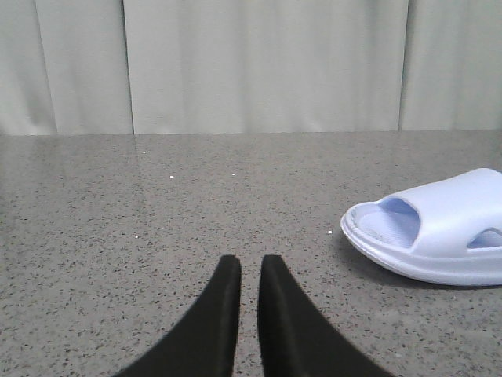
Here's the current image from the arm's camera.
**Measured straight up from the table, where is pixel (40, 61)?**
114 mm

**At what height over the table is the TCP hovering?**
96 mm

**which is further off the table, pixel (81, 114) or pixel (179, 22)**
Pixel (179, 22)

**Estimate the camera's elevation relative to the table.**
170 mm

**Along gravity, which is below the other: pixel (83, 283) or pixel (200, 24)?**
Pixel (83, 283)

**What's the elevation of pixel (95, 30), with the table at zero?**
155 mm

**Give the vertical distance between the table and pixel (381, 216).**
18 mm

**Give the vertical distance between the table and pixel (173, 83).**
80 mm

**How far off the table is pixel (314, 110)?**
33 mm

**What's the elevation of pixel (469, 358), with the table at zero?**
0 mm

